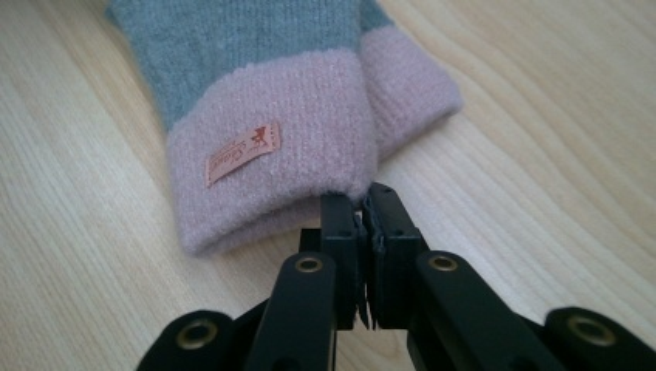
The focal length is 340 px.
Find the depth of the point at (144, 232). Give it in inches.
Depth: 5.3 inches.

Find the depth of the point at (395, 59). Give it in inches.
Depth: 6.2 inches.

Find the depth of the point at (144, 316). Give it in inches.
Depth: 5.0 inches.

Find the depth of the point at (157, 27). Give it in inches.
Depth: 6.0 inches.

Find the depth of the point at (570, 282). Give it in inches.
Depth: 5.6 inches.

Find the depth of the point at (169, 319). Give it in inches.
Depth: 5.0 inches.

